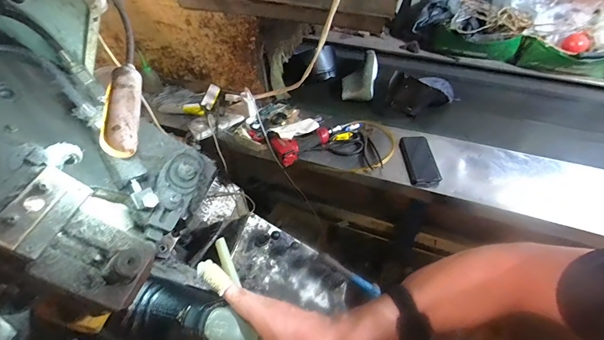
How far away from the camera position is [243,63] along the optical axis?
1061mm

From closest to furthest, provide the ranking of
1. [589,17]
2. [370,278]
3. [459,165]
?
[459,165], [589,17], [370,278]

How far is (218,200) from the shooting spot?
107.4 cm

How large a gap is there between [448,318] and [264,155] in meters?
0.76

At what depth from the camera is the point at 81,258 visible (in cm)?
20.5

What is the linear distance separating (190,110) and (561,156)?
124.9 cm

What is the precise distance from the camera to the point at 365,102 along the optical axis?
1.22 m

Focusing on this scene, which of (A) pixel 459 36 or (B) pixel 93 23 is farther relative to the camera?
(A) pixel 459 36

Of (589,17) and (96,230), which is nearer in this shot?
(96,230)

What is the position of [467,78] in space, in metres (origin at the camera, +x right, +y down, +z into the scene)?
(0.658, -0.363, 1.271)

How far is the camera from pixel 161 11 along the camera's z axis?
1.02 metres

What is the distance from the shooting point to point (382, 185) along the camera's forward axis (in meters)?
0.95

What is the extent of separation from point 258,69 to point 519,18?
92.3 centimetres

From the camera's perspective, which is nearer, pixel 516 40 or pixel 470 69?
pixel 516 40

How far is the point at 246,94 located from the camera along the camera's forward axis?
3.429ft

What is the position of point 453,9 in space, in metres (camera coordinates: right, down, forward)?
(0.567, -0.599, 1.194)

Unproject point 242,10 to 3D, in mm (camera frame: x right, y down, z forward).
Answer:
(-172, -461, 926)

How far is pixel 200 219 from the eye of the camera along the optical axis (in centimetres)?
98.6

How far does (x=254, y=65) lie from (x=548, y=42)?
0.99 metres

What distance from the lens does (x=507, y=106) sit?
44.12 inches

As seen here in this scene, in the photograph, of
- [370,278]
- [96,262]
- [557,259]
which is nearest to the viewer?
[96,262]

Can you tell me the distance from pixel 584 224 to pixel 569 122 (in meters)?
0.45

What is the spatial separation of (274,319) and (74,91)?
0.34 meters
